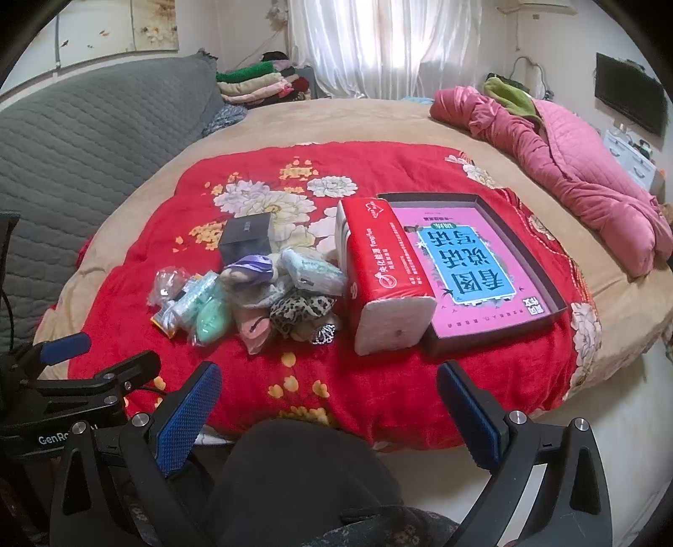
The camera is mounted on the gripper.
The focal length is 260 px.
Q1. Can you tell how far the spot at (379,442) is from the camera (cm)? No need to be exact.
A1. 27 cm

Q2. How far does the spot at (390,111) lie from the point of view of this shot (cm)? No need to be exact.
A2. 116 cm

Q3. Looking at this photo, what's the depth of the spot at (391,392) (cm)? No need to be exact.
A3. 25 cm

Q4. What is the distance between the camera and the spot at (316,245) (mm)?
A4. 400 mm

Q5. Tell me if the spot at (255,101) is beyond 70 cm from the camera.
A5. yes

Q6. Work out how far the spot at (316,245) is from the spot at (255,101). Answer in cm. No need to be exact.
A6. 180 cm

